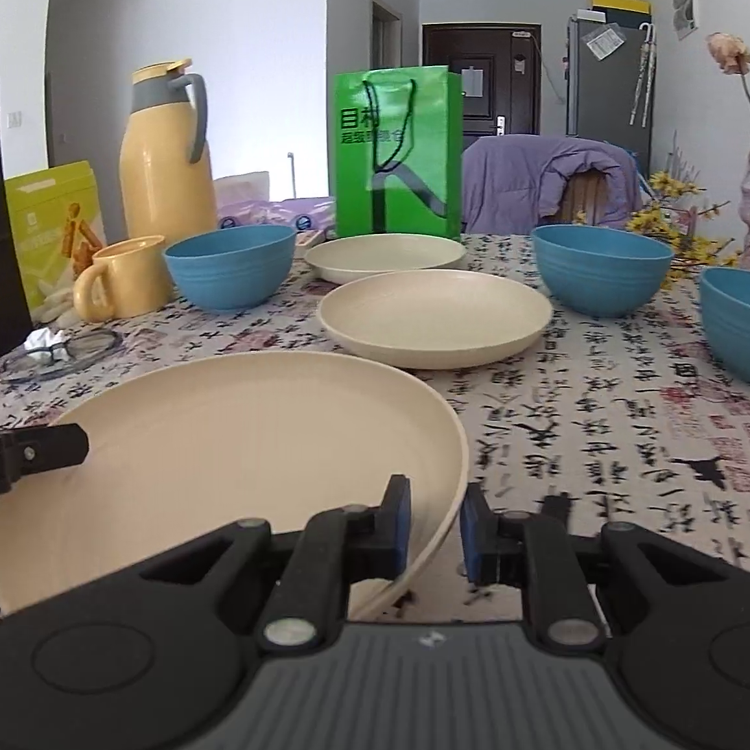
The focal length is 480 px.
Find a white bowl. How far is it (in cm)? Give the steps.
Pixel: (362, 249)
Edges: (311, 265), (461, 244)
Size in pixels = √((461 - 311)² + (265 - 244)²) = 151 px
Actual size ≈ 19.2 cm
Depth = focal length × actual size / size in pixels = 480 × 19.2 / 151 = 61.0 cm
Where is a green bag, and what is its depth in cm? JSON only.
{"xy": [398, 121], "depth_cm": 59.5}
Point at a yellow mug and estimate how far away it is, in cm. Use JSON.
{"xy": [131, 270], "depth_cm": 44.8}
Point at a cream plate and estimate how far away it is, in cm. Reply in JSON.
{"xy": [282, 437], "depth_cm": 20.8}
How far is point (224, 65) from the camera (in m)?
2.43
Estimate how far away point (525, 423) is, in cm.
29.3
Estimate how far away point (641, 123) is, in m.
2.57
